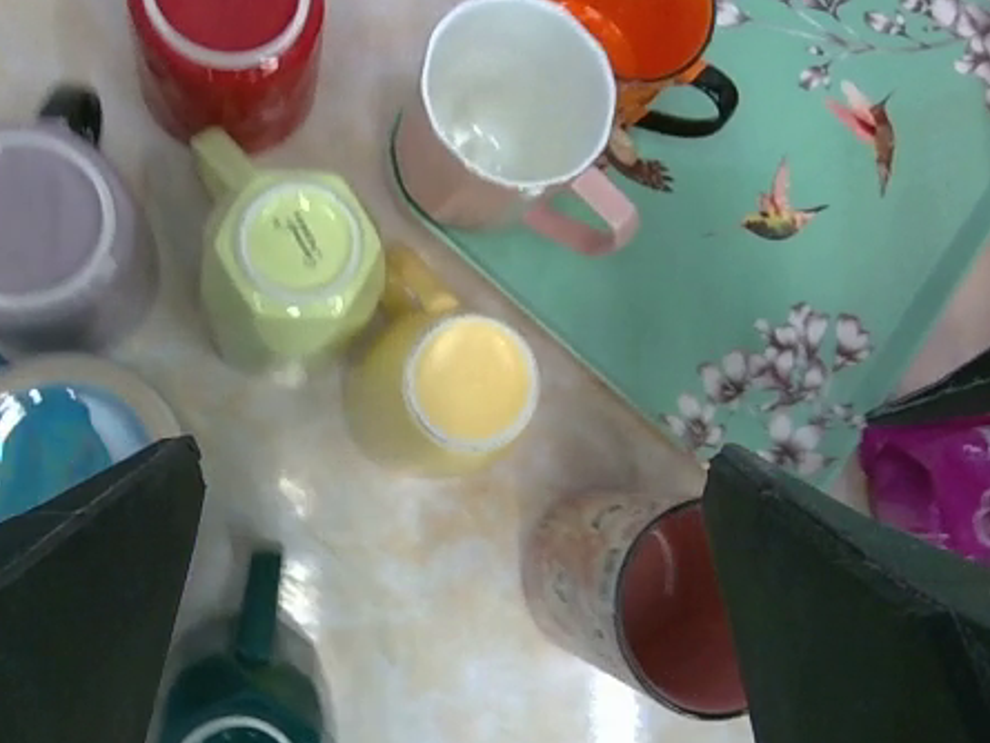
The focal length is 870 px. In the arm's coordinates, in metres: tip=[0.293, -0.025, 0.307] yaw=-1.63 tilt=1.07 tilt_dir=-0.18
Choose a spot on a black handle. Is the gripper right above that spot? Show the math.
Black handle: pixel (713, 81)
Going straight down, the gripper lands at: (323, 501)
Error right in the picture ~ 0.172 m
Error up in the picture ~ 0.197 m
Picture right, in the arm's axes = (cos(yaw), sin(yaw)) = (cos(-1.63), sin(-1.63)) = (-0.059, -0.998)
Picture up, in the arm's axes = (-sin(yaw), cos(yaw)) = (0.998, -0.059)
Move = error right * picture right + error up * picture up = 0.172 * (-0.059, -0.998) + 0.197 * (0.998, -0.059) = (0.186, -0.183) m
Goal = tip + move = (0.293, -0.025) + (0.186, -0.183) = (0.479, -0.208) m
Distance to move = sqrt(0.186**2 + (-0.183)**2) = 0.261 m
Lined up (within 0.02 m)? 0.261 >= 0.02, so no
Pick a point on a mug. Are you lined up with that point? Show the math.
Mug: pixel (506, 125)
Going straight down, the gripper lands at: (323, 501)
Error right in the picture ~ 0.070 m
Error up in the picture ~ 0.165 m
Picture right, in the arm's axes = (cos(yaw), sin(yaw)) = (cos(-1.63), sin(-1.63)) = (-0.059, -0.998)
Picture up, in the arm's axes = (-sin(yaw), cos(yaw)) = (0.998, -0.059)
Move = error right * picture right + error up * picture up = 0.070 * (-0.059, -0.998) + 0.165 * (0.998, -0.059) = (0.161, -0.080) m
Goal = tip + move = (0.293, -0.025) + (0.161, -0.080) = (0.454, -0.105) m
Distance to move = sqrt(0.161**2 + (-0.080)**2) = 0.180 m
Lined up (within 0.02 m)? 0.180 >= 0.02, so no
